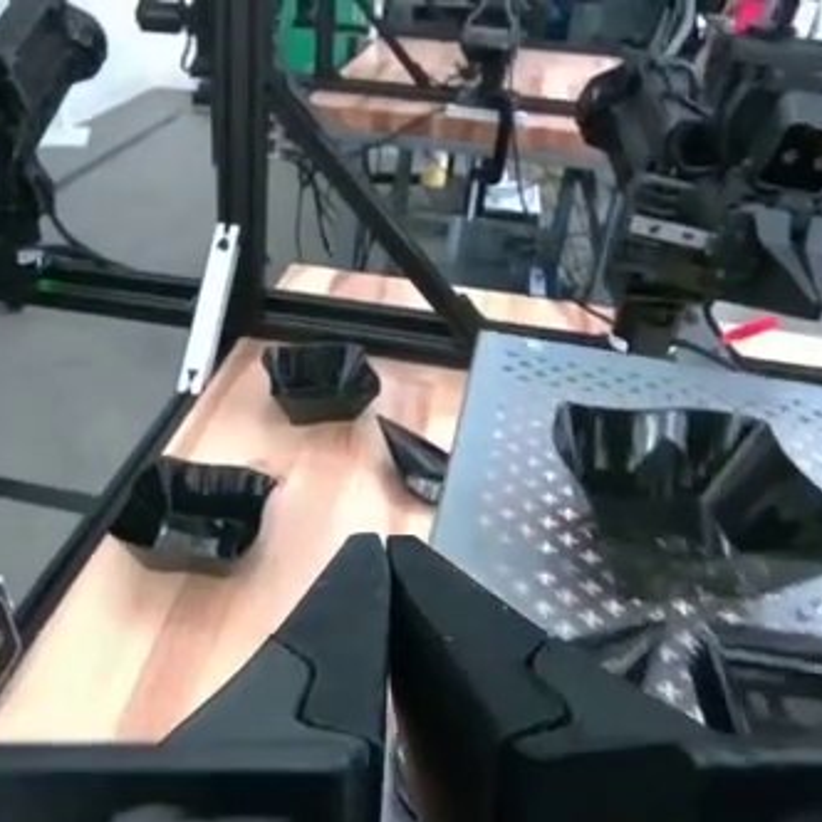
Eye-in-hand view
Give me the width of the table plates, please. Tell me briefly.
88 mm
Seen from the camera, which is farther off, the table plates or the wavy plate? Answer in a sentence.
That's the table plates.
